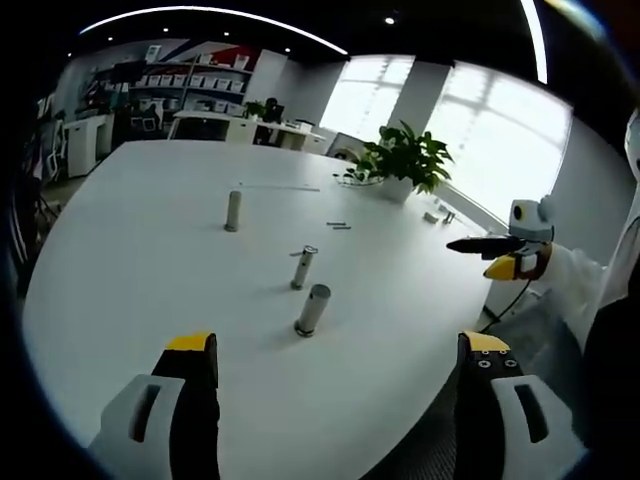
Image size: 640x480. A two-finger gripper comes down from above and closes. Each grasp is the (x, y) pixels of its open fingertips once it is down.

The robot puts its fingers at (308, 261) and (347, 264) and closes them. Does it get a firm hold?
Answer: No

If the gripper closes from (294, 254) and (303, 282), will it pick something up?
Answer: Yes

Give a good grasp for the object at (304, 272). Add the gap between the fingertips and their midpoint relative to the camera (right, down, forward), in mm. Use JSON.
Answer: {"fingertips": [[269, 266], [326, 268]], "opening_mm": 77, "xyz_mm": [-44, 30, 261]}

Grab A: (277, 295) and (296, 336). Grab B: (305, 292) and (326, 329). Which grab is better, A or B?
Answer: B

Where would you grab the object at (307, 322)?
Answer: [[294, 303], [330, 319]]

